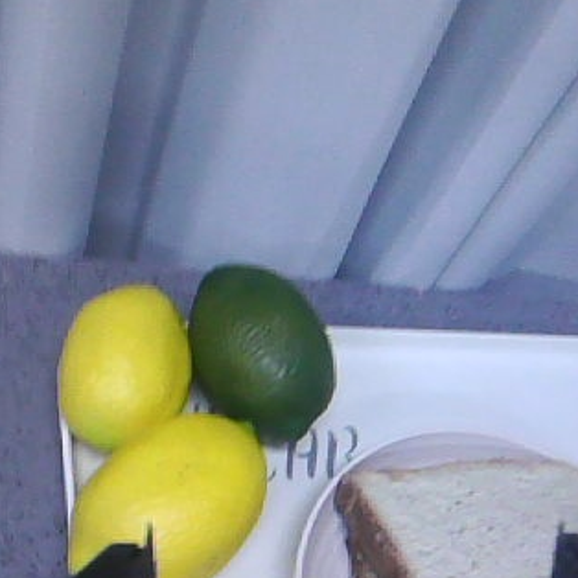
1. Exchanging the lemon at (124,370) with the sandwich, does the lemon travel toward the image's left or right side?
Right.
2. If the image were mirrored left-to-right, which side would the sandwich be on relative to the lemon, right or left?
Left.
